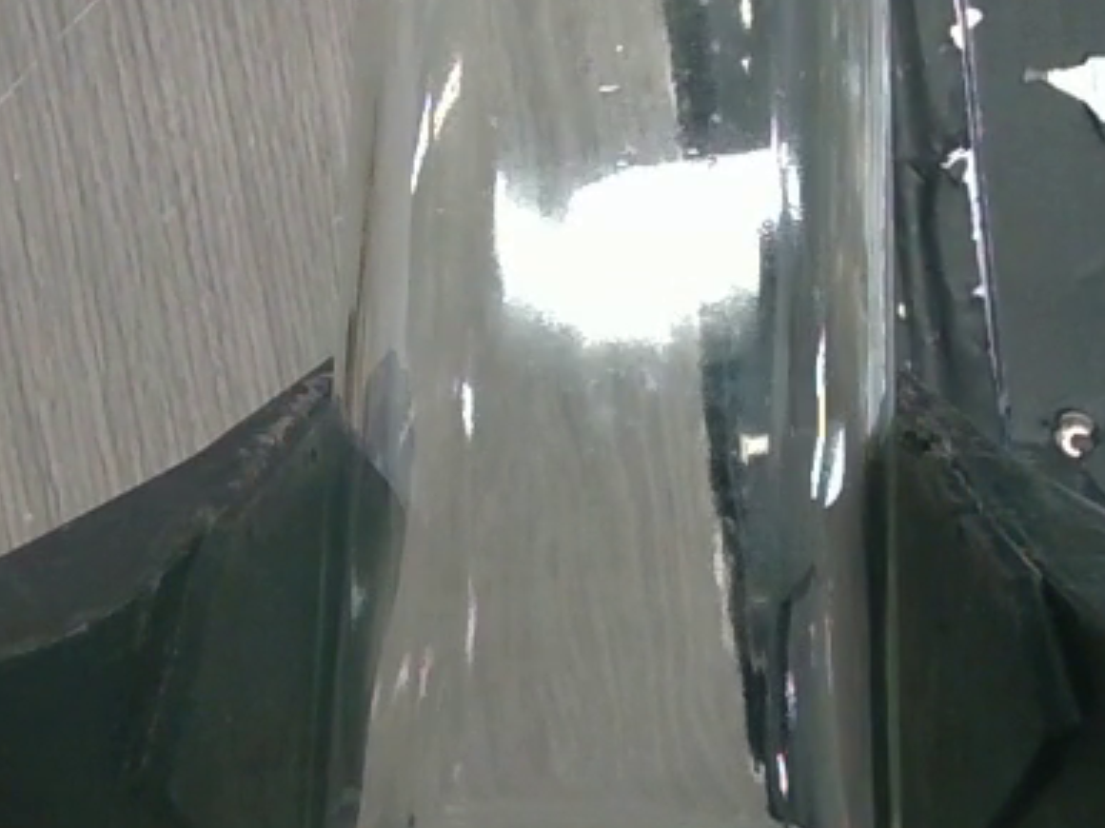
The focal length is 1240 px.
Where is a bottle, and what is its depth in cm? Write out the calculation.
Pixel: (615, 346)
Opposite edges: (358, 231), (889, 231)
Span in the image = 889 - 358 = 531 px
Physical span ≈ 12.4 cm
Distance = focal length × physical span / span in the image = 1240 × 12.4 / 531 = 29.0 cm
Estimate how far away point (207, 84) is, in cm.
28.5
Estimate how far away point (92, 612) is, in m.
0.073
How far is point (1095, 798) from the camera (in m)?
0.064
